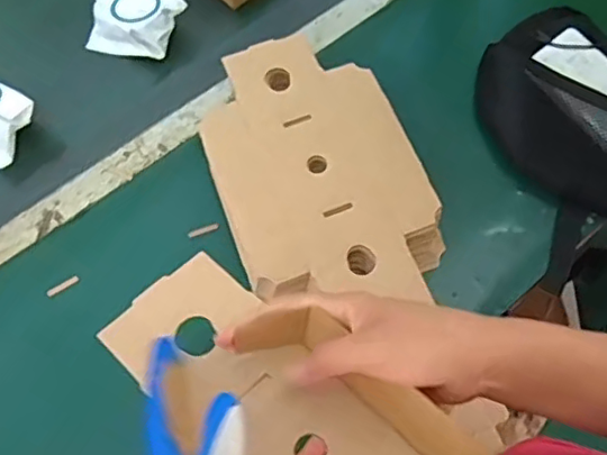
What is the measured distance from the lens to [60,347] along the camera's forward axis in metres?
0.633

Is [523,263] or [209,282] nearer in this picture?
[209,282]

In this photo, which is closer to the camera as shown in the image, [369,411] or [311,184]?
[369,411]

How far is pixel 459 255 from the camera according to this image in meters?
0.640

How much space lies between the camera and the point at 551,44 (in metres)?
0.692

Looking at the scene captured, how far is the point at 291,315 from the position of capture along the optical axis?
1.308 ft

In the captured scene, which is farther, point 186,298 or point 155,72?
point 155,72

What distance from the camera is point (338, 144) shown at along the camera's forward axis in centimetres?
64.4

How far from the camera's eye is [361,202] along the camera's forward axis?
2.046ft

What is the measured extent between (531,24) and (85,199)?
0.518m

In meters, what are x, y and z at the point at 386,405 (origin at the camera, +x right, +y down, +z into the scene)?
(0.052, 0.112, 0.410)

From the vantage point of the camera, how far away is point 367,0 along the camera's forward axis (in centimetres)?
77.0

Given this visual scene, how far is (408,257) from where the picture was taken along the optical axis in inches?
23.78

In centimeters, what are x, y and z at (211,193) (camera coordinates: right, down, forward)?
(-9.1, -3.4, 66.3)

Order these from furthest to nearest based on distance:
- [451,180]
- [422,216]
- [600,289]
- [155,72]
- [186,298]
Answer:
[600,289] > [155,72] > [451,180] > [422,216] > [186,298]

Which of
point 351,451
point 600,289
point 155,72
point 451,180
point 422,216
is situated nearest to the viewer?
point 351,451

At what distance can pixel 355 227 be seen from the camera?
616mm

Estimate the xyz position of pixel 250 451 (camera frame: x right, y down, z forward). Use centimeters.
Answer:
(-3.2, 13.7, 40.1)

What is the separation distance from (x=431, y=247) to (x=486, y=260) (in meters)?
0.057

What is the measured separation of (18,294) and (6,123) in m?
0.173

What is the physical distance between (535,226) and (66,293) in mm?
469

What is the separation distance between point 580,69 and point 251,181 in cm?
36.8

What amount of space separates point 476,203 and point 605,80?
0.620 feet
